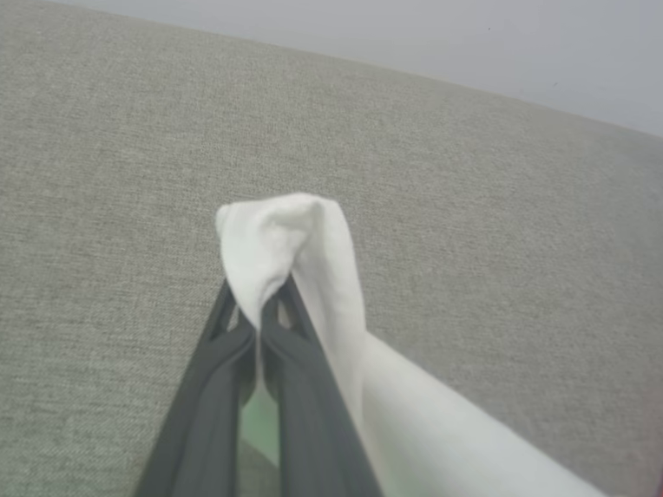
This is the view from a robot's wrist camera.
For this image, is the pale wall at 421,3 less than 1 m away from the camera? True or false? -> True
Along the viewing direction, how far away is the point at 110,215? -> About 0.173 m
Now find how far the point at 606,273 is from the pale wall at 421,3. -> About 0.397 m
